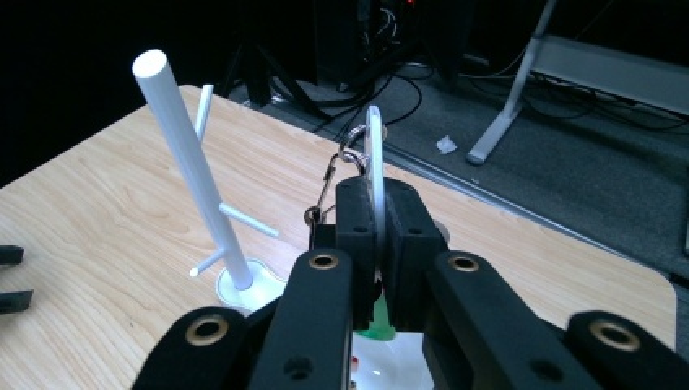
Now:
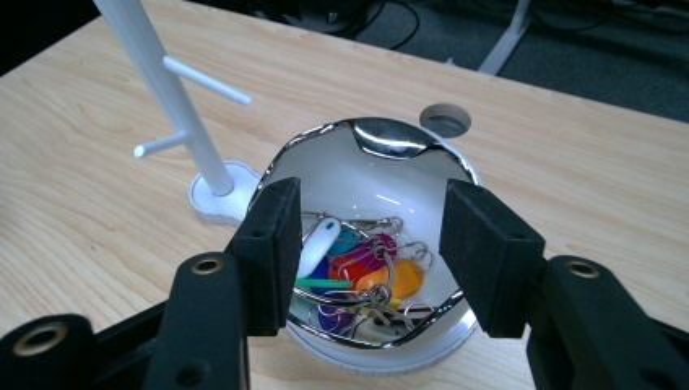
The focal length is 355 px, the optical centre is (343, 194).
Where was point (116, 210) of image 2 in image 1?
[152, 291]
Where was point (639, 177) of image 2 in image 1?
[579, 302]
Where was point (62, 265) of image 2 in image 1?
[104, 338]
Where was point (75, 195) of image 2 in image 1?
[118, 273]
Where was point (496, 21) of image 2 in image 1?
[491, 103]
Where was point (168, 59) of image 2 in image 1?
[223, 205]
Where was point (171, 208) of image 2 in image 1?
[198, 294]
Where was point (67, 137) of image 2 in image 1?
[114, 217]
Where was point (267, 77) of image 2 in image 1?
[285, 178]
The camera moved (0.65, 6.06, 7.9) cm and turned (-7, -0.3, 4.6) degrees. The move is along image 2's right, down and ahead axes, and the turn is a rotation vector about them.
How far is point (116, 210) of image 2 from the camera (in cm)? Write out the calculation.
Match in image 1: (152, 291)
Lens distortion: small
Corrected for the turn = (152, 291) rotated by (7, 0.3, -4.6) degrees = (166, 260)
Shift in x = 166 - 116 = 50 px
Pixels from centre = 166 - 343 = -177 px
Depth = (focal length · move right - pixels from centre · move ahead) / shift = (355 · 0.65 - (-177) · 7.9) / 50 = (230.75 - (-1398.3)) / 50 = 1629.05 / 50 = 32.6 cm
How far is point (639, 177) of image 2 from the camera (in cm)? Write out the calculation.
Match in image 1: (579, 302)
Lens distortion: small
Corrected for the turn = (579, 302) rotated by (7, 0.3, -4.6) degrees = (582, 238)
Shift in y = 238 - 177 = 61 px
Pixels from centre = 238 - 194 = 44 px
Depth = (focal length · move down - pixels from centre · move ahead) / shift = (355 · 6.06 - 44 · 7.9) / 61 = (2151.3 - 347.6) / 61 = 1803.7 / 61 = 29.6 cm
